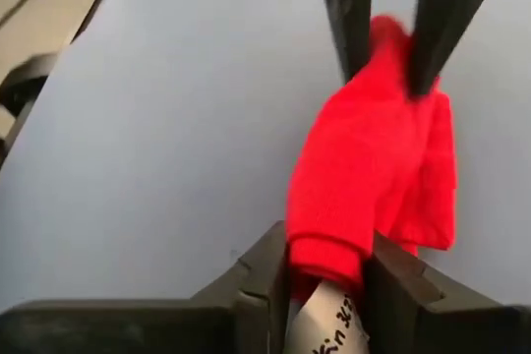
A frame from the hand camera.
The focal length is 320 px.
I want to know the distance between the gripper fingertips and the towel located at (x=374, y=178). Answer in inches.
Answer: 1.1
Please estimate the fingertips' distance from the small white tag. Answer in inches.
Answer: 1.6
